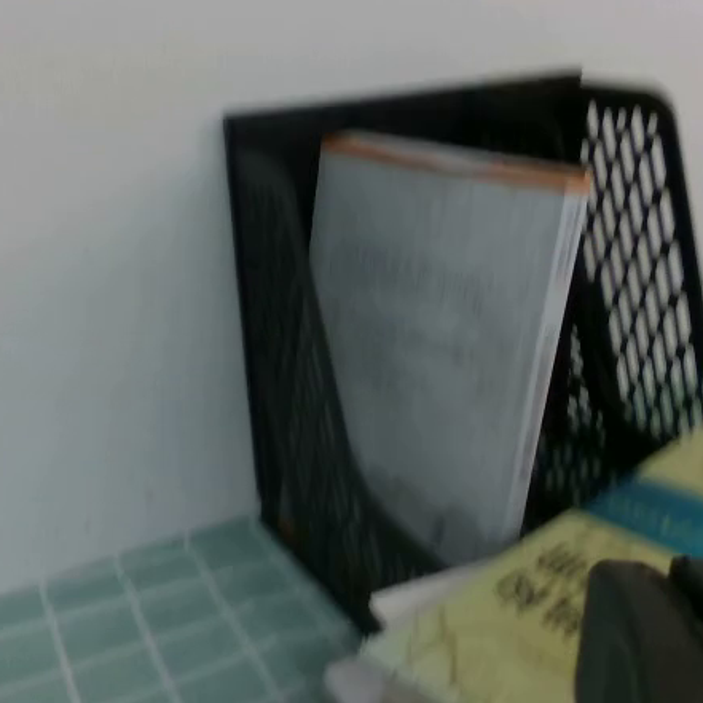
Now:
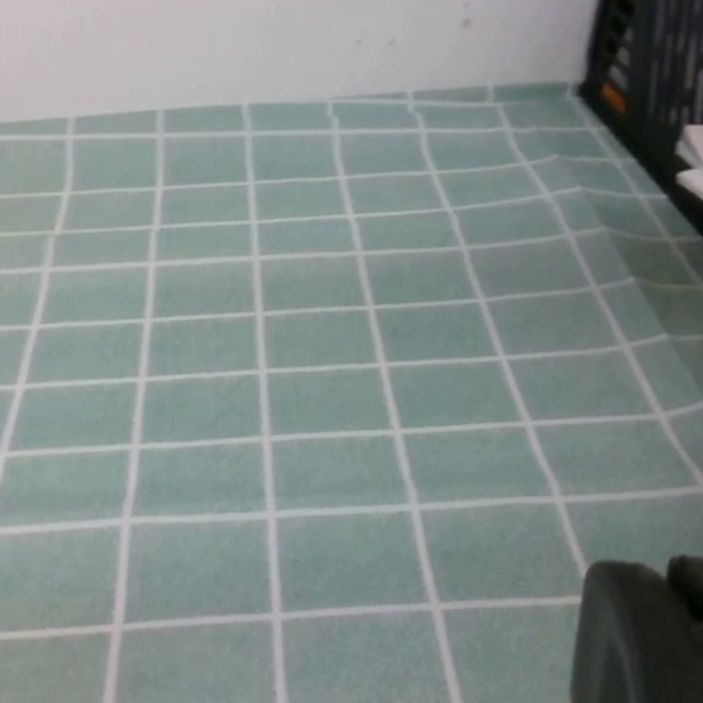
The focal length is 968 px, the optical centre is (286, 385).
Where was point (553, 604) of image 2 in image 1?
out of view
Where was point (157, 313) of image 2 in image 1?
out of view
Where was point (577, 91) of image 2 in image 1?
[259, 519]
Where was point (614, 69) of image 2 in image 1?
[282, 508]
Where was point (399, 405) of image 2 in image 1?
out of view
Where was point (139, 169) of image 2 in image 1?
out of view
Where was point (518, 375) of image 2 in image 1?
out of view
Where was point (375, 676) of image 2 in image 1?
out of view
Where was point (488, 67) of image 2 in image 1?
[179, 518]
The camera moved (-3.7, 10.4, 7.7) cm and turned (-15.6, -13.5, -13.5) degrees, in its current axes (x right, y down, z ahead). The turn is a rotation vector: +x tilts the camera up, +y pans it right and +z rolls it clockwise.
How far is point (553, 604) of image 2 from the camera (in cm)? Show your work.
In image 1: out of view, so can't triangulate
Depth by eye ≈ 30.9 cm
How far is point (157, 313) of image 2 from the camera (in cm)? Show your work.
In image 1: out of view, so can't triangulate
Depth by eye ≈ 43.9 cm
